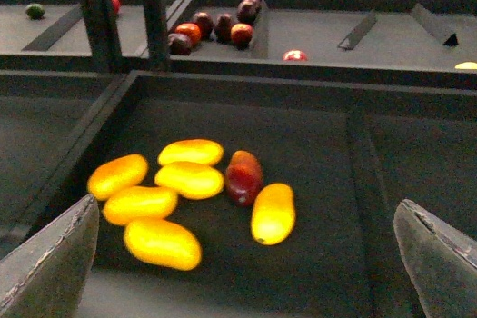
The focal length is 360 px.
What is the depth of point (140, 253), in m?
0.521
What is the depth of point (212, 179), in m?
0.633
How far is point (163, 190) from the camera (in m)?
0.612
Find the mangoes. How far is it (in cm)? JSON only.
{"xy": [163, 243], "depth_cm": 51.9}
